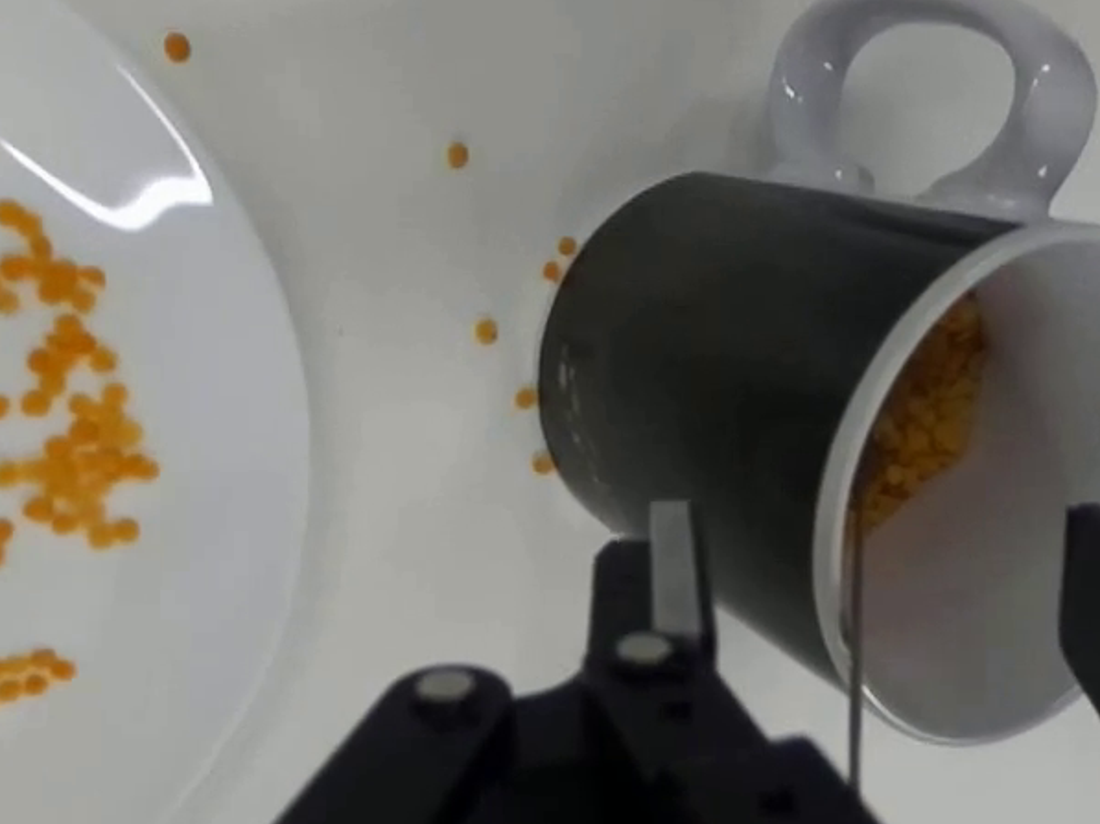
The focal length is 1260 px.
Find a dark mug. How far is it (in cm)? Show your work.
Position in the image: (756, 292)
Edges: (726, 608), (1093, 104)
Size in the image = √((1093 − 726)² + (608 − 104)²) = 623 px
True size ≈ 10.2 cm
Depth = focal length × true size / size in the image = 1260 × 10.2 / 623 = 20.6 cm
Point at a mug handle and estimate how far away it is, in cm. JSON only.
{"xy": [1018, 172], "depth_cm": 20.4}
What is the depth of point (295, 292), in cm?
23.3
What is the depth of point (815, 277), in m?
0.201
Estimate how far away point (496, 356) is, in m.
0.257
